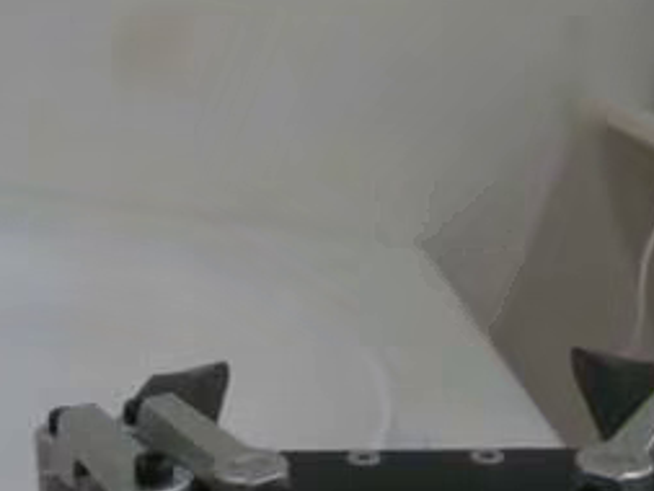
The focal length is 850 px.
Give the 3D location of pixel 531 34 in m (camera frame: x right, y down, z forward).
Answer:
(0.179, -0.185, 0.728)

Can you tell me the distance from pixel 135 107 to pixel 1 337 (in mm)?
288

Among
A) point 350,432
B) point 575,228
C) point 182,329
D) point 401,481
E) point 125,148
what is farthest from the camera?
point 575,228

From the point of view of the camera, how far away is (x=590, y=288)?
81.8 centimetres

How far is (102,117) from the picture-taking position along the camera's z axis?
0.703 metres

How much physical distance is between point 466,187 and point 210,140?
0.761ft

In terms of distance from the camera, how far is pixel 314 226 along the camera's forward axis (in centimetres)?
75.8

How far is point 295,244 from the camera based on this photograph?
28.09 inches

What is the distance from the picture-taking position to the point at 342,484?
16.0 centimetres

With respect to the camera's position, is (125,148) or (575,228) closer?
(125,148)

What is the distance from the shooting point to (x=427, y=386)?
507 mm

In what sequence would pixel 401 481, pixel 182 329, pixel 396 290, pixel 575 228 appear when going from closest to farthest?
pixel 401 481, pixel 182 329, pixel 396 290, pixel 575 228

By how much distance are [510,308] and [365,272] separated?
20.7 centimetres

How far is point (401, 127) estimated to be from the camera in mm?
741

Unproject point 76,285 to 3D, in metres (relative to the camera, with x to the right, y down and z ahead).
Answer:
(-0.152, 0.023, 0.530)

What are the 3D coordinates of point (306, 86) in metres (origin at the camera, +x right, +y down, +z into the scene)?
(-0.017, -0.135, 0.717)

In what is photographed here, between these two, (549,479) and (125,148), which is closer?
(549,479)

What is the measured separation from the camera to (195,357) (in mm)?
482

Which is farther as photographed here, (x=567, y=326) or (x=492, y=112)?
(x=567, y=326)

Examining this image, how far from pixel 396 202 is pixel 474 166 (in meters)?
0.077

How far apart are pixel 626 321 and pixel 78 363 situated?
0.571 meters

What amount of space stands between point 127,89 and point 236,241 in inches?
6.05

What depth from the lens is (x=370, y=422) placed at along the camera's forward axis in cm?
39.9
